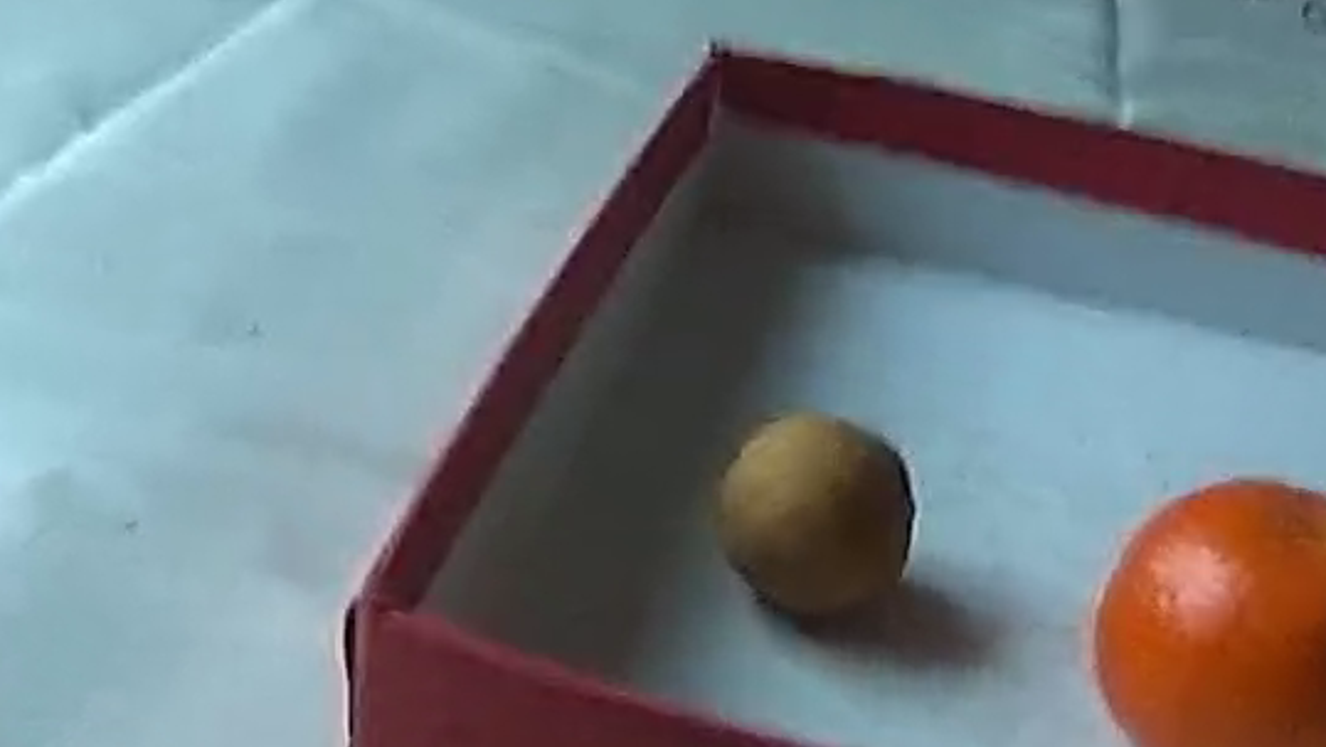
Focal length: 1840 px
What width must the gripper clear to close on the small tan round fruit at (812, 514)?
=> 2.6 cm
